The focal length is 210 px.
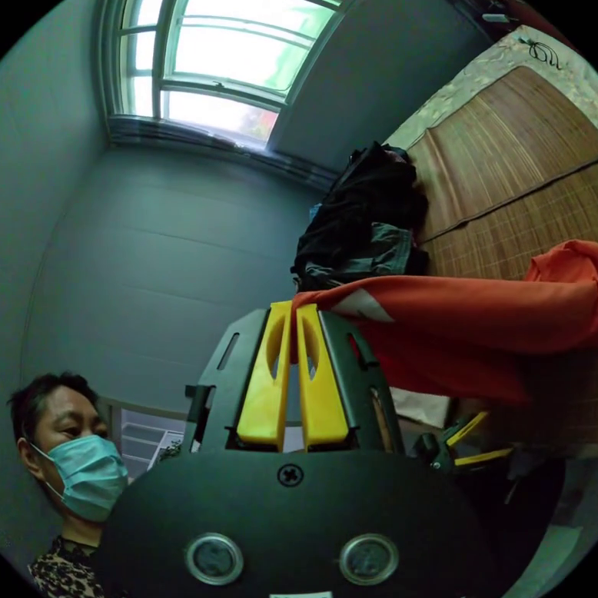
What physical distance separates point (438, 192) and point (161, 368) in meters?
1.924

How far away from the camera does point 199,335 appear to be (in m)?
1.499

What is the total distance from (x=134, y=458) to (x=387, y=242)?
3.918m

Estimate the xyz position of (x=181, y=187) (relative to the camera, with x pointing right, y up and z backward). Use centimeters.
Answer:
(-110.8, 107.4, -171.1)

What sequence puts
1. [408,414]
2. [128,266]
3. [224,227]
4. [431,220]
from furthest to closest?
1. [224,227]
2. [128,266]
3. [431,220]
4. [408,414]

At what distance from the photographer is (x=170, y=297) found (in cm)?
147.6

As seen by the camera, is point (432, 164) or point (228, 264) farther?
point (228, 264)

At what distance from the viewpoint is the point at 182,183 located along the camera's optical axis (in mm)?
1724

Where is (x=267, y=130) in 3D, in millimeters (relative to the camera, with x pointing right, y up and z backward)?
(-310, 1741, -1805)

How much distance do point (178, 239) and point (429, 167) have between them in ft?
5.927

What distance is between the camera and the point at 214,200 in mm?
1819

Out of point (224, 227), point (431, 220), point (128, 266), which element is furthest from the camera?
point (224, 227)

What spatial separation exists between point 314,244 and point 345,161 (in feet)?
5.021

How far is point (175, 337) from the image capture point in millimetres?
1421

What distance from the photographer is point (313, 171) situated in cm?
200.2

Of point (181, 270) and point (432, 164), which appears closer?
point (432, 164)

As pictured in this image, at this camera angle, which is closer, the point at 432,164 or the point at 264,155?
the point at 432,164

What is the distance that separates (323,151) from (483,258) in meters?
1.934

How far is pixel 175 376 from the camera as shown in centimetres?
134.4

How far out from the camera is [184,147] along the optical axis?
170.3 cm

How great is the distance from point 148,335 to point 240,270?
90.2 cm

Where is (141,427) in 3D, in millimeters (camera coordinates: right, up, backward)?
(-3142, -2515, -3053)

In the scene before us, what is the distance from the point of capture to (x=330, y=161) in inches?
77.21
